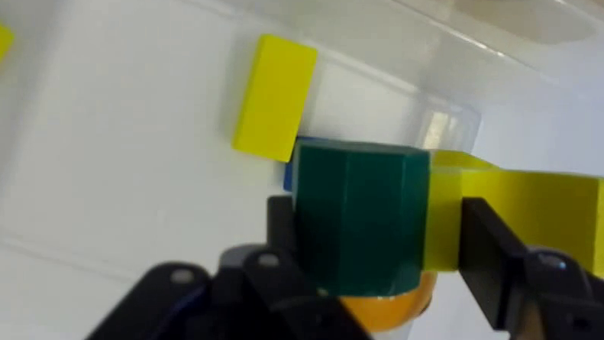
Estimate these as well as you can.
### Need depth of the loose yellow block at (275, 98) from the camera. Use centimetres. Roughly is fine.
28 cm.

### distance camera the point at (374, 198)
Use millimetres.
Its depth is about 151 mm.

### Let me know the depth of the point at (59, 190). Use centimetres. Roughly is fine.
Somewhere near 27 cm.

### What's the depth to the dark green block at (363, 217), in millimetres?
About 150 mm from the camera.

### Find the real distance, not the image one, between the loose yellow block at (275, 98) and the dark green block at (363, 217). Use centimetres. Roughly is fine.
Estimated: 14 cm.

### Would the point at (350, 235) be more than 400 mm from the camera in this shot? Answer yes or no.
no

